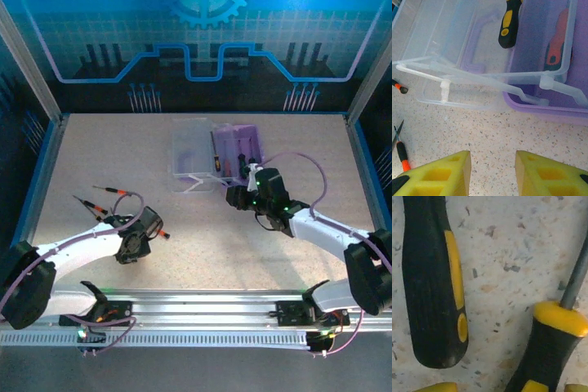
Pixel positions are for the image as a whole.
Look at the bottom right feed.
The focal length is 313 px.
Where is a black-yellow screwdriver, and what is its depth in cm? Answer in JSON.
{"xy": [434, 278], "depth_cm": 8.2}
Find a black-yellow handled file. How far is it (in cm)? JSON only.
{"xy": [541, 366], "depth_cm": 9.0}
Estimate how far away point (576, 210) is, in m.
0.09
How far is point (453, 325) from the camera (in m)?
0.09
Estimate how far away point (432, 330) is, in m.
0.08
